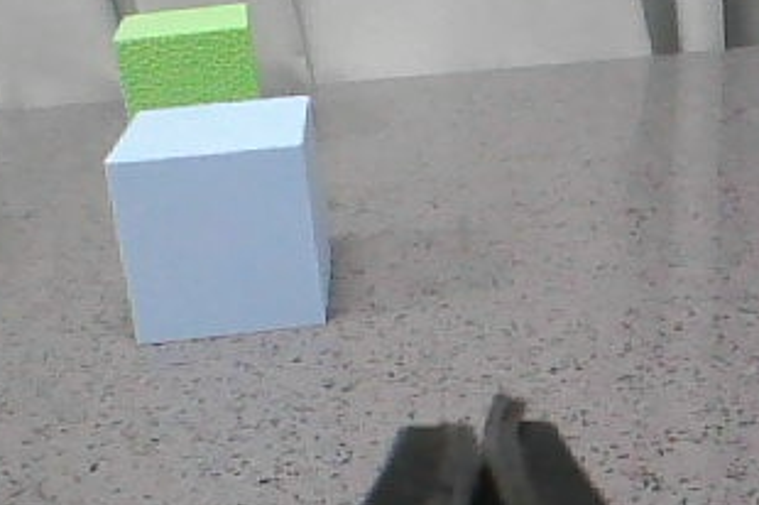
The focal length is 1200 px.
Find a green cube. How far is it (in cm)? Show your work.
Pixel: (182, 57)
Edges: (120, 65), (254, 48)
Size in the image = √((254 − 120)² + (65 − 48)²) = 135 px
Actual size ≈ 6.0 cm
Distance = focal length × actual size ÷ size in the image = 1200 × 6.0 ÷ 135 = 53.3 cm
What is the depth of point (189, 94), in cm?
55.5
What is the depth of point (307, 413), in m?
0.33
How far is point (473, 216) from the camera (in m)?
0.47
